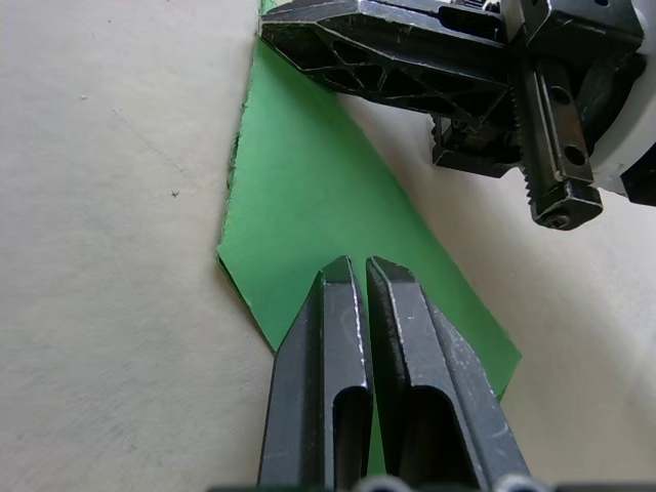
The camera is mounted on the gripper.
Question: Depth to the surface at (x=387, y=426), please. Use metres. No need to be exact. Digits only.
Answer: 0.07

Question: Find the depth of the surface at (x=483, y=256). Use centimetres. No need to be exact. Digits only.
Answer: 15

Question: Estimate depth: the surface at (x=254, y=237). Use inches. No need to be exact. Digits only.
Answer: 4

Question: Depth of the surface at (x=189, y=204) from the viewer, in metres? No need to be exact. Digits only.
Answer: 0.09

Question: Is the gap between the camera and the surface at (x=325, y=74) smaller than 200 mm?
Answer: Yes

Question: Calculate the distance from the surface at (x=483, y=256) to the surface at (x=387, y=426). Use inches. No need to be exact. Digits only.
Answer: 4

